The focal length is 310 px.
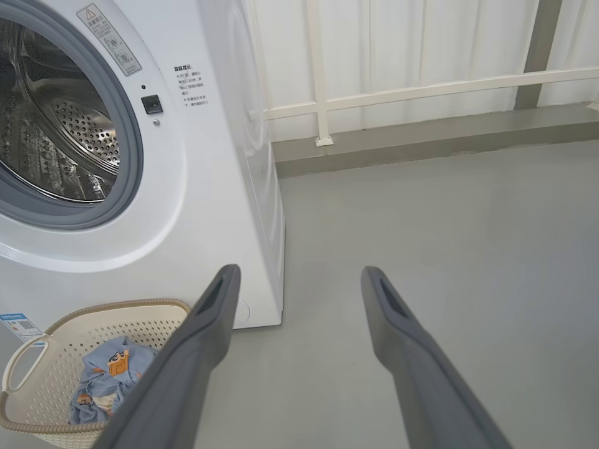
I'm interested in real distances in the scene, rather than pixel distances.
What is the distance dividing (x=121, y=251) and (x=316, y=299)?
1.274ft

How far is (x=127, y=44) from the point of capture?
33.5 centimetres

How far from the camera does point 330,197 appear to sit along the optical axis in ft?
3.329

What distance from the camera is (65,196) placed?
1.711ft

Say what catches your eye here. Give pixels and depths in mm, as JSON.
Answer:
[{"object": "white washing machine", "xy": [191, 205], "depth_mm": 438}, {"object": "cream basket", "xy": [41, 380], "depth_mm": 480}, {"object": "light blue clothes", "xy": [107, 373], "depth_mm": 486}, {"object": "white railing", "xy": [454, 84], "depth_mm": 1118}]

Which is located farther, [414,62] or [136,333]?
[414,62]

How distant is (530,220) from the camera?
77.7 cm

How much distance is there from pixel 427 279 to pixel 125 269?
590 mm

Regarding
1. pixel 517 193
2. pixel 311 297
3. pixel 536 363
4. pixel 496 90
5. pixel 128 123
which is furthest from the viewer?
pixel 496 90

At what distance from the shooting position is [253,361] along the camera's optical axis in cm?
56.4

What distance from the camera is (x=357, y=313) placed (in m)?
0.617

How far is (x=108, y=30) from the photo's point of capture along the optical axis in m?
0.327

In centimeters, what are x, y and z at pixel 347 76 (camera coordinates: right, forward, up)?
(17.3, 110.6, 53.4)

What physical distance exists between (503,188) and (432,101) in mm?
496

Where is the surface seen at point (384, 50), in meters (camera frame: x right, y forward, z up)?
(0.294, 1.064, 0.605)

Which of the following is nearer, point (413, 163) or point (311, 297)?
point (311, 297)

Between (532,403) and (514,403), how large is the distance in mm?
24

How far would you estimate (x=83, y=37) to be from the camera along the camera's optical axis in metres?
0.331
